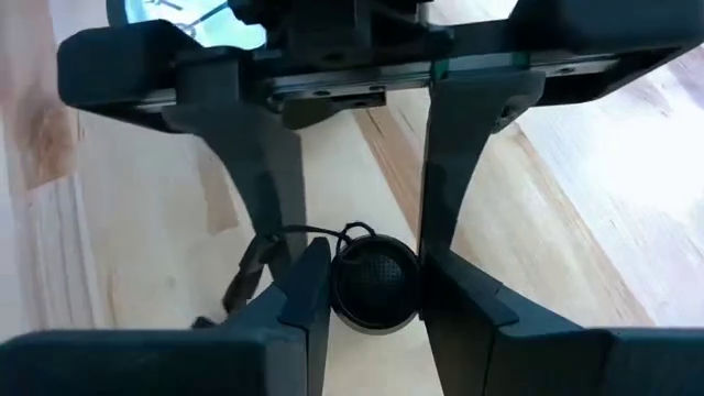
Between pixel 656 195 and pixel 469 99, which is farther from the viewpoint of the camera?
pixel 656 195

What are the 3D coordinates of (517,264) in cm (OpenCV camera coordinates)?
(8.6, 3.3, 18.3)

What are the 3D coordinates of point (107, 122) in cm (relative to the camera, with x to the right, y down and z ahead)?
(-14.8, -4.7, 21.6)

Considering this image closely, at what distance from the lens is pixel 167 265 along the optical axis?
0.627ft

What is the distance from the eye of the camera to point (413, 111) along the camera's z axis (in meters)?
0.208

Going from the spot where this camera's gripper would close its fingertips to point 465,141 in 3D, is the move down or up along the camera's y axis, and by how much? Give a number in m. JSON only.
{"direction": "up", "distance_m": 0.034}

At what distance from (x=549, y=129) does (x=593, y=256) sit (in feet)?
0.240

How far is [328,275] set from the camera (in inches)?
3.59

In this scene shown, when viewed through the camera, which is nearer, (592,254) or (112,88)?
(112,88)

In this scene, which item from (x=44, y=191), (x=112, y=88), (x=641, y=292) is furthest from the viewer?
(x=44, y=191)

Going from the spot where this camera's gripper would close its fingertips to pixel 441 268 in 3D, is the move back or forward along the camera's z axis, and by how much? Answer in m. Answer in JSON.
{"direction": "back", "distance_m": 0.023}

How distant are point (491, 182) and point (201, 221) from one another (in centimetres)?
16.0

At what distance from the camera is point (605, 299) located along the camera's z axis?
0.176m

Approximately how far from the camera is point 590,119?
202 millimetres

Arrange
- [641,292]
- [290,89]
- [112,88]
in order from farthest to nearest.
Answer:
[641,292], [290,89], [112,88]

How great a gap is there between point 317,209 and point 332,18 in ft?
0.377

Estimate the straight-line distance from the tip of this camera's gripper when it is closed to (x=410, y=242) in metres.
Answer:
0.082

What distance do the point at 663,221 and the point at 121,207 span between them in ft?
0.965

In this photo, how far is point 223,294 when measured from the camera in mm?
186

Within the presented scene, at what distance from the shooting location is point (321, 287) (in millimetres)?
80

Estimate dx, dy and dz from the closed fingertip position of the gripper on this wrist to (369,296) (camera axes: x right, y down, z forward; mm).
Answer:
(-6, 5, -22)

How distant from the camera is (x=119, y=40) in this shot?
3.52 inches

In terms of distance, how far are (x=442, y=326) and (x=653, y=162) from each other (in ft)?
0.611

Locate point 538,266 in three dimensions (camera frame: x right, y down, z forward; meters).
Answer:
(0.096, 0.034, 0.182)

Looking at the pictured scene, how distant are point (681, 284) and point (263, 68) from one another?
21.9cm

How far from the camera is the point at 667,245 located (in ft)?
0.597

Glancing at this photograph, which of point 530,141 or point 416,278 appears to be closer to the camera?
point 416,278
